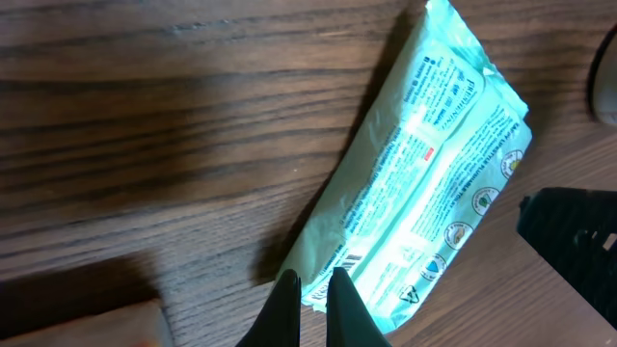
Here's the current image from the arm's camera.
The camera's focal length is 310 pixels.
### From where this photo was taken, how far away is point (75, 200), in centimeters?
approximately 9.1 centimeters

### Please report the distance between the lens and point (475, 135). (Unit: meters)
approximately 0.118 meters

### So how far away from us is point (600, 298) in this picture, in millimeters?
approximately 90 millimeters

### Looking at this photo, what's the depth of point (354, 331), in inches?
approximately 2.4 inches

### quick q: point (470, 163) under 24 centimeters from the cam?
yes

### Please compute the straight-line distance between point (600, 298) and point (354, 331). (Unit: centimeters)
approximately 8.1 centimeters

